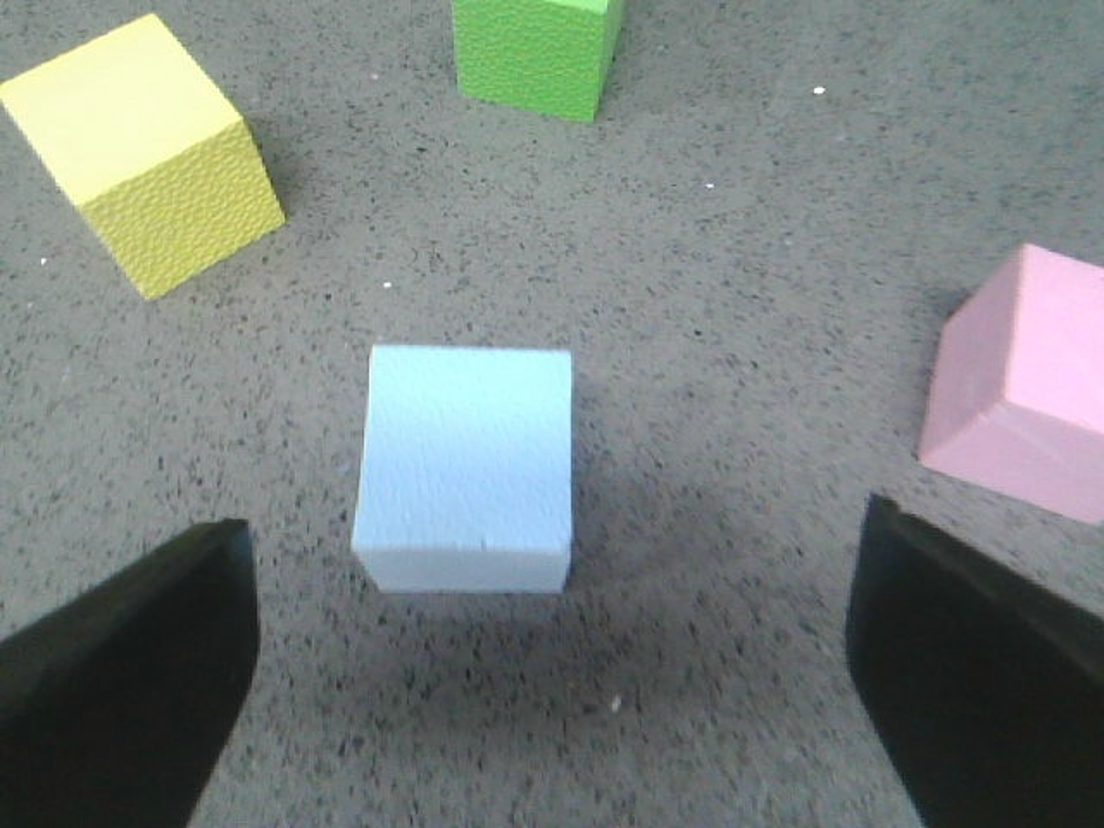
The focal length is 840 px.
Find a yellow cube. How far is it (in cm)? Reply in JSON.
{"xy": [135, 133], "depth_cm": 27.7}
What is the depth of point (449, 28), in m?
0.387
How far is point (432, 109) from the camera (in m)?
0.365
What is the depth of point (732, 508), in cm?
29.5
